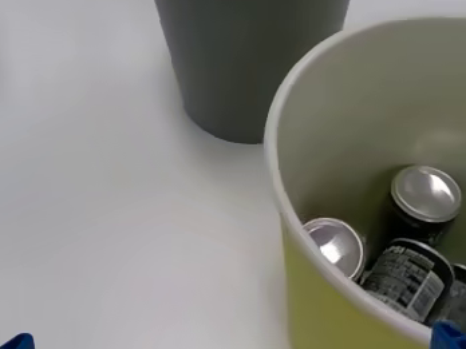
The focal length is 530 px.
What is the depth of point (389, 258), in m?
0.373
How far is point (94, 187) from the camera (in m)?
0.516
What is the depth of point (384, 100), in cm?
34.9
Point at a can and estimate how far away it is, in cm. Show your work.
Position in the image: (426, 203)
Edge pixels: (384, 206), (444, 229)
Size in pixels = sqrt((444 - 384)^2 + (229 - 206)^2) = 64 px
True size ≈ 4.5 cm
Distance = focal length * true size / size in pixels = 530 * 4.5 / 64 = 37.3 cm
